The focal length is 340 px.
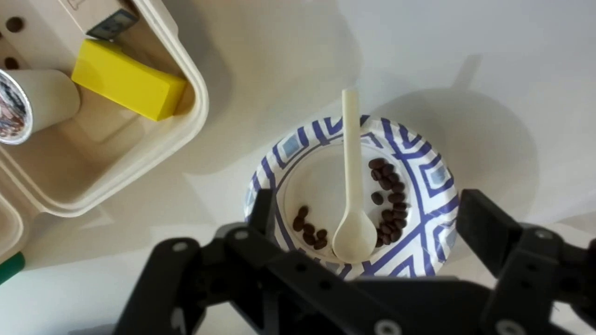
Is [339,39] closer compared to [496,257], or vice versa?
[496,257]

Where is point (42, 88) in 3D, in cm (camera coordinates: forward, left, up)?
(22.4, 16.9, 5.3)

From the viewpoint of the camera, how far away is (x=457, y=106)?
0.821ft

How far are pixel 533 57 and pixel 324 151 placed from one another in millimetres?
159

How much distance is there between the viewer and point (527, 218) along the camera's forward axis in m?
0.27

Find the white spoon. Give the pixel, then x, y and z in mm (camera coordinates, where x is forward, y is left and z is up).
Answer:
(352, 181), at (241, -37, -9)

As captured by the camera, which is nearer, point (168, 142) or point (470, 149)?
point (168, 142)

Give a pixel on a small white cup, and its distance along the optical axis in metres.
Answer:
(53, 96), 0.231 metres

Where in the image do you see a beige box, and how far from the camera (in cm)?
[198,88], 21.8 cm

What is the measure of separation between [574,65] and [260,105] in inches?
8.79

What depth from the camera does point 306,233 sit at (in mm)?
282

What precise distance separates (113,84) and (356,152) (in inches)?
6.55

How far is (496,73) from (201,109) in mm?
205

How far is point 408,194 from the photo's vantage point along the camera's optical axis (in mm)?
266

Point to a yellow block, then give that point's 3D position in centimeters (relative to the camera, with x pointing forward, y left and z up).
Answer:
[126,81], at (22.4, 11.4, 5.7)

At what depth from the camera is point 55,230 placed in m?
0.30

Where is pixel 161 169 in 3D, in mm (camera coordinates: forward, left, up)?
(277, 112, 0)

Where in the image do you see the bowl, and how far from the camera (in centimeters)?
(436,175), 23.0 centimeters

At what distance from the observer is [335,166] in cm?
26.7

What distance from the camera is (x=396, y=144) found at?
0.23m

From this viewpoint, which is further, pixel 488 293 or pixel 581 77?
pixel 581 77

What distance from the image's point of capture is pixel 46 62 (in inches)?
10.01
